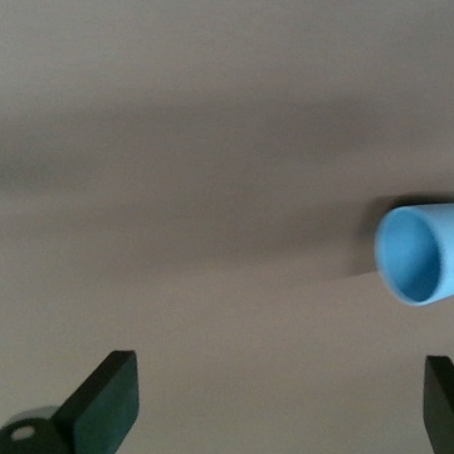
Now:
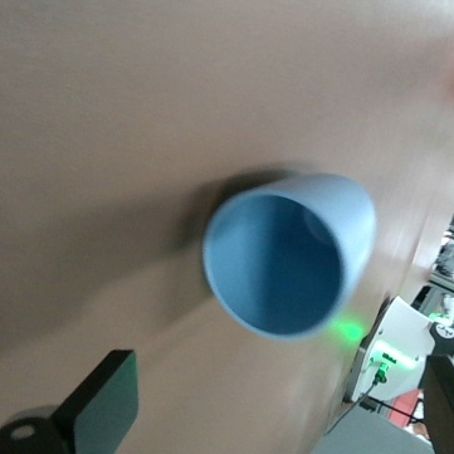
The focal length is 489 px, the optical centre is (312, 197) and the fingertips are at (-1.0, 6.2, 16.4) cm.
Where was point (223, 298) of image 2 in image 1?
[387, 273]
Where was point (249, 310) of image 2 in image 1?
[399, 285]
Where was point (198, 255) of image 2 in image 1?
[371, 242]
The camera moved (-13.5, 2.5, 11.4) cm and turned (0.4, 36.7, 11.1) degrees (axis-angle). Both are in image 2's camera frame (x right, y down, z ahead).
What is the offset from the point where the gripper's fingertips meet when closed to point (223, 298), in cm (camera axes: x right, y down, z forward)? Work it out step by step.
Match in image 1: (387, 273)
Lens distortion: small
With the camera's turn undone = (387, 273) rotated by (-0.4, -36.7, -11.1) degrees = (71, 301)
Disparity in x = 71 - 223 = -152 px
Pixels from centre = 71 - 312 = -241 px
Depth = (focal length × move right - pixels from centre × move ahead) / disparity = (489 × (-13.5) - (-241) × 11.4) / (-152) = (-6601.5 - (-2747.4)) / (-152) = -3854.1 / (-152) = 25.4 cm
Right of the camera = (x - centre x) × depth / focal length = (223 - 312) × 25.4 / 489 = -4.6 cm
Down from the camera = (y - centre y) × depth / focal length = (298 - 197) × 25.4 / 489 = 5.2 cm
Offset = (right, down, depth) - fingertips = (-4.6, 5.2, 25.4) - (-1.0, 6.2, 16.4) = (-3.6, -1.0, 9.0) cm
Between the fingers? no
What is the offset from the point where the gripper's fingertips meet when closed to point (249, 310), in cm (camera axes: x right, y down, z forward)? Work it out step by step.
Match in image 1: (399, 285)
Lens distortion: small
With the camera's turn undone = (399, 285) rotated by (-0.4, -36.7, -11.1) degrees = (88, 310)
Disparity in x = 88 - 249 = -161 px
Pixels from centre = 88 - 312 = -224 px
Depth = (focal length × move right - pixels from centre × move ahead) / disparity = (489 × (-13.5) - (-224) × 11.4) / (-161) = (-6601.5 - (-2553.6)) / (-161) = -4047.9 / (-161) = 25.1 cm
Right of the camera = (x - centre x) × depth / focal length = (249 - 312) × 25.1 / 489 = -3.2 cm
Down from the camera = (y - centre y) × depth / focal length = (310 - 197) × 25.1 / 489 = 5.8 cm
Offset = (right, down, depth) - fingertips = (-3.2, 5.8, 25.1) - (-1.0, 6.2, 16.4) = (-2.2, -0.4, 8.7) cm
Between the fingers? no
